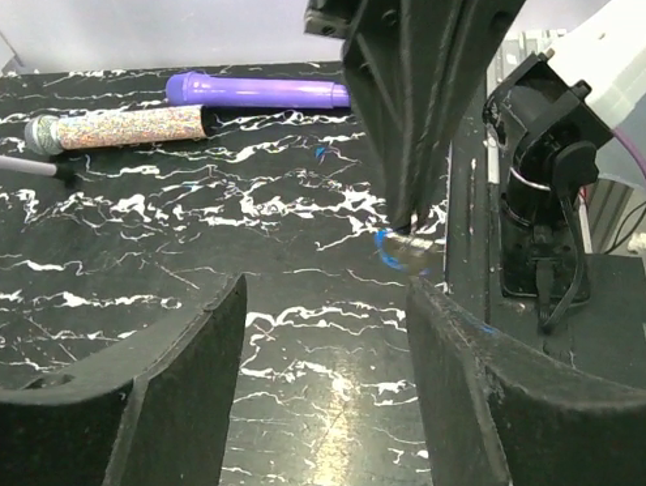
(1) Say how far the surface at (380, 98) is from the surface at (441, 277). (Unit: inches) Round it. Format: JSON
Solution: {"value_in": 11}
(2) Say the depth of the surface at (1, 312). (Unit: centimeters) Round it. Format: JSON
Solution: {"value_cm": 51}
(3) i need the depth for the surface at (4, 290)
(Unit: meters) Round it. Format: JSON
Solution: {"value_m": 0.53}
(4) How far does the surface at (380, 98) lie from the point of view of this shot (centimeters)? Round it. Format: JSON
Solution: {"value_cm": 21}
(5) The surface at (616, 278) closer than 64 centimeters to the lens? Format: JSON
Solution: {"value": true}
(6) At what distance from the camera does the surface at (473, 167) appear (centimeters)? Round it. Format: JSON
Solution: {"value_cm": 53}
